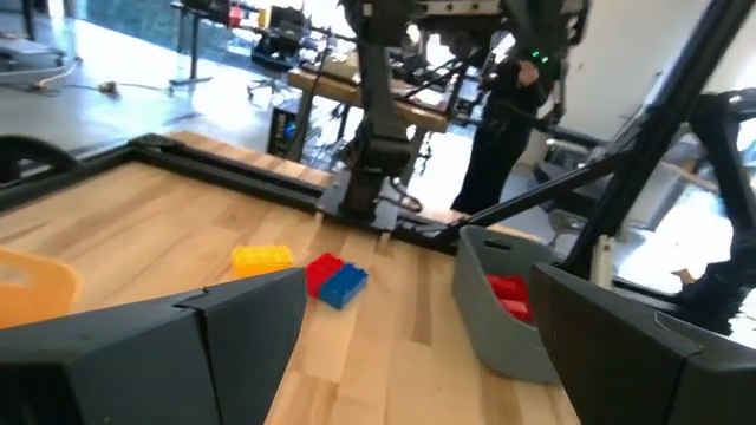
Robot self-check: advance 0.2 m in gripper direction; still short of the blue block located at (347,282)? yep
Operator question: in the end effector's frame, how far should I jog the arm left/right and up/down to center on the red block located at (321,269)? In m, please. 0.081 m left; 0.155 m down
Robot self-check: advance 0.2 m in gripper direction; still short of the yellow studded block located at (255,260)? yep
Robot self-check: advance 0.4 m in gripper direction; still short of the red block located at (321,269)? nope
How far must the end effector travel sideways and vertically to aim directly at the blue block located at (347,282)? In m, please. 0.050 m left; 0.167 m down
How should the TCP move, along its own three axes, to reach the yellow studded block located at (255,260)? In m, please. 0.154 m left; 0.139 m down; 0.291 m forward
